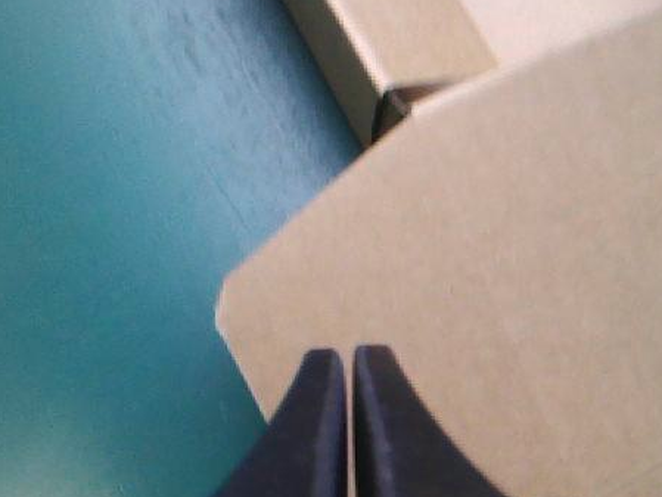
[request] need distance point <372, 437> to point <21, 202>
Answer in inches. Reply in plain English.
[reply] A straight line from point <372, 437> to point <21, 202> would be 12.0 inches long.
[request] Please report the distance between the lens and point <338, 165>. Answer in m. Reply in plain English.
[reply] Measured from the camera, point <338, 165> is 0.356 meters away.
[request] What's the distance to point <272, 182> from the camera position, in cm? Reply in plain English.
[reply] The camera is separated from point <272, 182> by 35.3 centimeters.
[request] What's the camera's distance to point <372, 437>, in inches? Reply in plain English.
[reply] The z-distance from the camera to point <372, 437> is 3.5 inches.
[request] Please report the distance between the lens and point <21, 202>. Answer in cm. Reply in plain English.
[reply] The depth of point <21, 202> is 35.1 centimeters.
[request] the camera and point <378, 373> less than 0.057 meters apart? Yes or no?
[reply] no
